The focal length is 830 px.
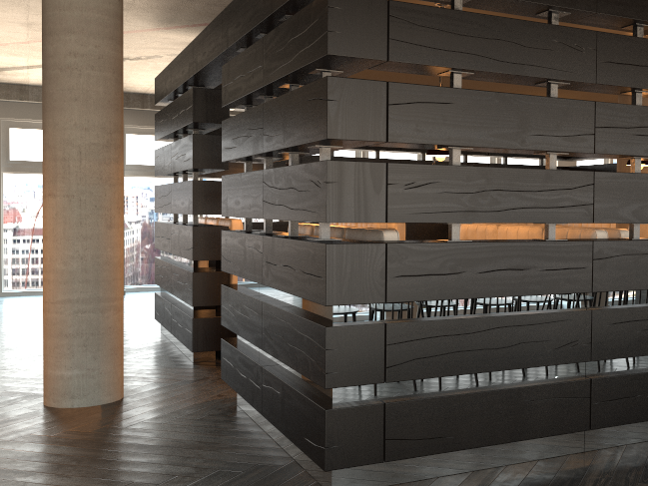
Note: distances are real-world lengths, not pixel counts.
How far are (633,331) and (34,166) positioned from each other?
37.2ft

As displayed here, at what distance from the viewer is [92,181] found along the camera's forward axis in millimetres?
6162

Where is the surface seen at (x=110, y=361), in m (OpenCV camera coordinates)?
(-1.41, 0.82, 6.29)

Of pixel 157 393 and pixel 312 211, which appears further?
pixel 157 393

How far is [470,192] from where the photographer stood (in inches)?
164

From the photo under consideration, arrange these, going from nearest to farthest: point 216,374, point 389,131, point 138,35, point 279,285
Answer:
point 389,131, point 279,285, point 216,374, point 138,35

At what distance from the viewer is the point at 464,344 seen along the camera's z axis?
4179 mm

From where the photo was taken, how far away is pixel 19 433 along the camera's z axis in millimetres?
5564

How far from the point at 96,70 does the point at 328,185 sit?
281cm

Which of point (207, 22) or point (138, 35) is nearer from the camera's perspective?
point (207, 22)

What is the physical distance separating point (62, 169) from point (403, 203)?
2.95m

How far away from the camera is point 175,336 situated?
837 cm

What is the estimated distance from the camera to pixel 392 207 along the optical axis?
4.03m

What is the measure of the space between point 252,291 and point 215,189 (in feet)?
6.76

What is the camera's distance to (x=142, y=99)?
14.0 m

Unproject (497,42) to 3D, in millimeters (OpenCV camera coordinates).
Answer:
(873, -1028, 4162)

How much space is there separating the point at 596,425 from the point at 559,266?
3.08 ft

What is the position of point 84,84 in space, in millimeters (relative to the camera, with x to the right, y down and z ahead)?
(-1536, -1063, 6116)

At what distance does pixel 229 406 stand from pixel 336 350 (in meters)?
2.23

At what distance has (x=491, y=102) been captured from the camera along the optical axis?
417 cm

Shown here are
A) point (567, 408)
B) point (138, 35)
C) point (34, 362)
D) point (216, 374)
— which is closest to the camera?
point (567, 408)

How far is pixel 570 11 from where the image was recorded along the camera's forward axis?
14.2 ft

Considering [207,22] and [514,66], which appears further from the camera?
[207,22]
